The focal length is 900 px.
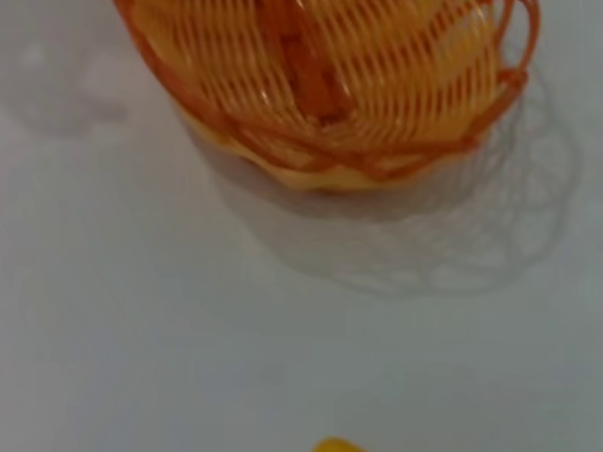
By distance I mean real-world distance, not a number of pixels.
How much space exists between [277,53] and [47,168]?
0.087 metres

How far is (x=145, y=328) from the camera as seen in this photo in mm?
256

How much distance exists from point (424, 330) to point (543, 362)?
33 mm

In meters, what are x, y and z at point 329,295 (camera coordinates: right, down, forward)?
(0.008, 0.020, 0.264)

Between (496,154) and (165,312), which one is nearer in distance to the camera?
(165,312)

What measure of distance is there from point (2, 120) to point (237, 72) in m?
0.080

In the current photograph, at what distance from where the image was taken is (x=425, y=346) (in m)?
0.255

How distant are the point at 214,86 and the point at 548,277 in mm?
121

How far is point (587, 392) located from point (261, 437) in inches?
3.51

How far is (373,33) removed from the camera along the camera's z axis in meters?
0.315

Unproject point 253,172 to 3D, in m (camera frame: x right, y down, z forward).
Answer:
(-0.015, -0.017, 0.291)

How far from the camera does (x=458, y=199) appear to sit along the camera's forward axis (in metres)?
0.286

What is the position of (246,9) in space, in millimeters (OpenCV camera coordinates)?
(-20, -77, 323)

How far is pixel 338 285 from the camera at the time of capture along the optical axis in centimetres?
26.6

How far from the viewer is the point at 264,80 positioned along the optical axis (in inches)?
11.95

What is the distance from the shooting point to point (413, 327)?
25.9 centimetres

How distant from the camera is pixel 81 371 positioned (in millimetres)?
247

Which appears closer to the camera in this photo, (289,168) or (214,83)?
(289,168)

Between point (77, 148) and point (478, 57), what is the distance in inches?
5.16

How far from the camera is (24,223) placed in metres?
0.276

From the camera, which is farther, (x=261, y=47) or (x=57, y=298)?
(x=261, y=47)
